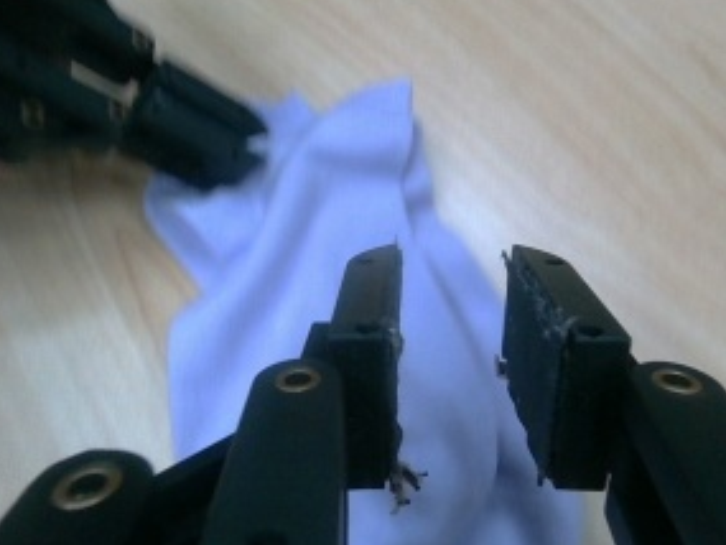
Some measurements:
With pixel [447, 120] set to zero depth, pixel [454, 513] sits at -0.07 m.
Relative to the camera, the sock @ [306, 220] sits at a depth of 0.18 m.
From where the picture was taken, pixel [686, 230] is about 0.18 m away.
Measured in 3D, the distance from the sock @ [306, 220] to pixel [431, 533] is 0.10 m.
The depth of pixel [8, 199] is 0.21 m.
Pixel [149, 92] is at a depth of 0.17 m.
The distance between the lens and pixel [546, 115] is 0.21 m.
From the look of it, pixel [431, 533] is 0.14 m from the camera.
